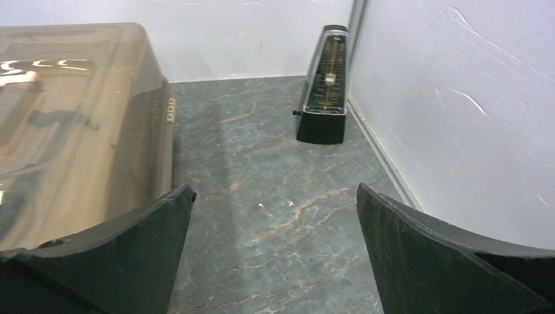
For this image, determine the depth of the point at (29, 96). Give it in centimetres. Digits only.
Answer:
26.7
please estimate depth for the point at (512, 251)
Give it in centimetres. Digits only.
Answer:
6.2
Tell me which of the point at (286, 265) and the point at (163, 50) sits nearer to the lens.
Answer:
point at (286, 265)
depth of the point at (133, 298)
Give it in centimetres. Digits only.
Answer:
8.9
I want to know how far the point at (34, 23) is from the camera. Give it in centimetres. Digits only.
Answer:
53.9
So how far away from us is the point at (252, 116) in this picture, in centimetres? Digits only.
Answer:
59.1
